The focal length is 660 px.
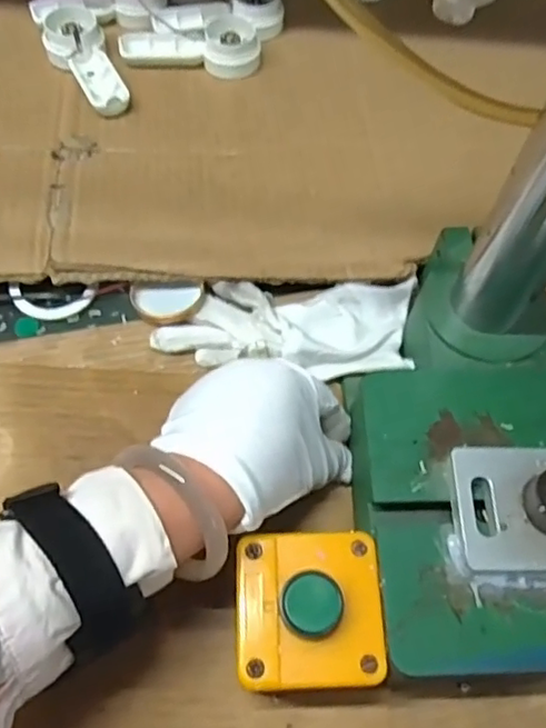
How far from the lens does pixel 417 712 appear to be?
338 mm

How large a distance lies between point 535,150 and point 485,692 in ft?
0.895

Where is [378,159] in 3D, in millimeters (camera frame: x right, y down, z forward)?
(79, -153, 488)

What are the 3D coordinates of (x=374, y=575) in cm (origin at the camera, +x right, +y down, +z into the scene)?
(4.9, 10.1, 31.4)

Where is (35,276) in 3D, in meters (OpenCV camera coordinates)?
(-0.155, -0.058, 0.432)

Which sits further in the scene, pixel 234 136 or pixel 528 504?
pixel 234 136

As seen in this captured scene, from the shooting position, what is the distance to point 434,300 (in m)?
0.389

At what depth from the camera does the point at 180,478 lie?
0.292 meters

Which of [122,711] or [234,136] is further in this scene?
[234,136]

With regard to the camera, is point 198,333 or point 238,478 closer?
point 238,478

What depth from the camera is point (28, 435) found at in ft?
1.296

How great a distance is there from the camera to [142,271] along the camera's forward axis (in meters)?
0.432

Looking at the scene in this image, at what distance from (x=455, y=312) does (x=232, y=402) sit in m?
0.150

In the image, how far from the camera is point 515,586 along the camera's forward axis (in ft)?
1.021

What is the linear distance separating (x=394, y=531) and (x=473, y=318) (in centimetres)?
13.3

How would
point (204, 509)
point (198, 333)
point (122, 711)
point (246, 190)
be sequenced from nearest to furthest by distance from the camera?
1. point (204, 509)
2. point (122, 711)
3. point (198, 333)
4. point (246, 190)

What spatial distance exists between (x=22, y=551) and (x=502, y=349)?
0.891 ft

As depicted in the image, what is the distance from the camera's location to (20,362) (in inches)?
16.52

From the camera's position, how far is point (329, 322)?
1.416 feet

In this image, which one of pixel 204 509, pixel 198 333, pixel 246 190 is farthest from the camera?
pixel 246 190

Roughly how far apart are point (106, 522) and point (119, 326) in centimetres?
19.5

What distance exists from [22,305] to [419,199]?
11.08 inches

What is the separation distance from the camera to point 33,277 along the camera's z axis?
432 mm
